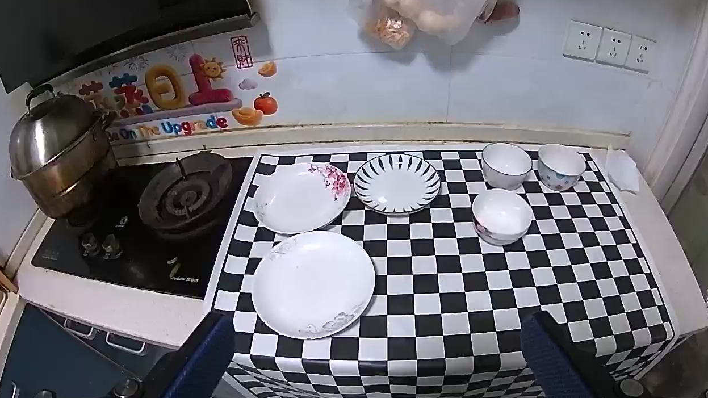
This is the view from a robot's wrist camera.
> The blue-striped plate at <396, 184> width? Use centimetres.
17.9 cm
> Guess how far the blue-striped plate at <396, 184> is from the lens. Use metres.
0.721 m
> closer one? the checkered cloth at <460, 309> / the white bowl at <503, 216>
the checkered cloth
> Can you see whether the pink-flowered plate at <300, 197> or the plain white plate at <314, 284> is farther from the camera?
the pink-flowered plate
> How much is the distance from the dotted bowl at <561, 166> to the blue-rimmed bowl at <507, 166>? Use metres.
0.129 m
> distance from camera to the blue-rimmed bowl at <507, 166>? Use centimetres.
68.1 cm
